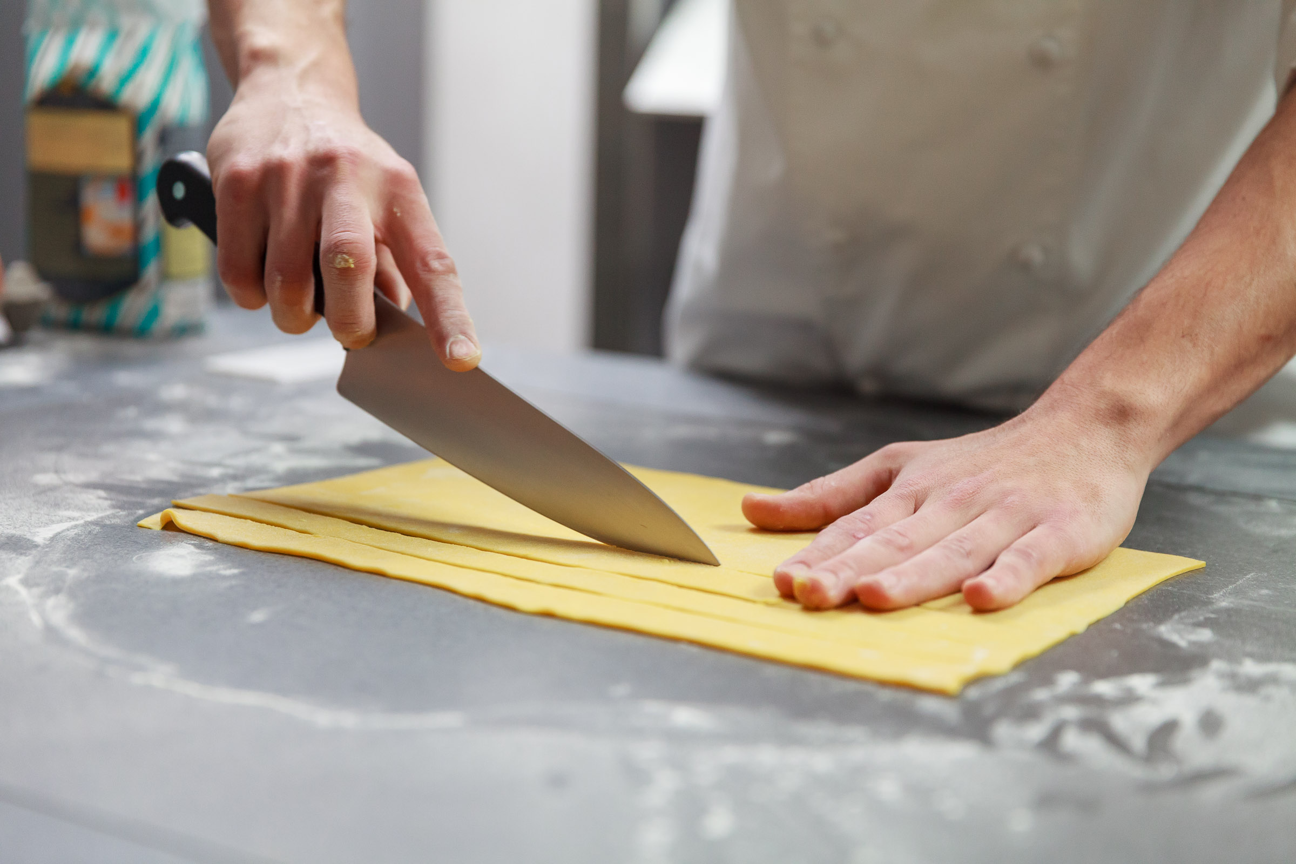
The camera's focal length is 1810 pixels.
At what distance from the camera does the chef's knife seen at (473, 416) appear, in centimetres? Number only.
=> 84.2
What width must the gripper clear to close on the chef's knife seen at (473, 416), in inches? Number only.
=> 1.7
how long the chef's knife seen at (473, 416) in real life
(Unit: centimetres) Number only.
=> 31.0
